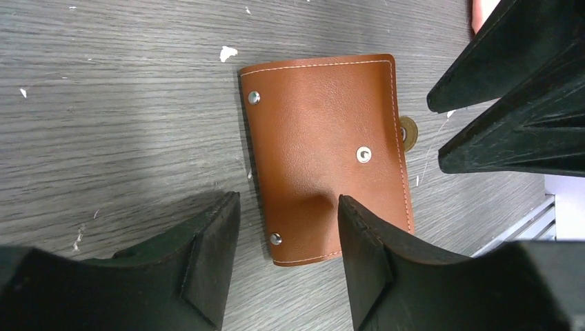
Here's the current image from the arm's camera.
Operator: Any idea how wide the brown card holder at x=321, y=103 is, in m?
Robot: About 0.082 meters.
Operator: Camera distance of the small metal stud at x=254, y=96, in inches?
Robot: About 5.7 inches.
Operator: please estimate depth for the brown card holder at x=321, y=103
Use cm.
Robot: About 15.1 centimeters.
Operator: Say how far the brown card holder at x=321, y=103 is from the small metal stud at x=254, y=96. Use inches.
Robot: About 1.3 inches.
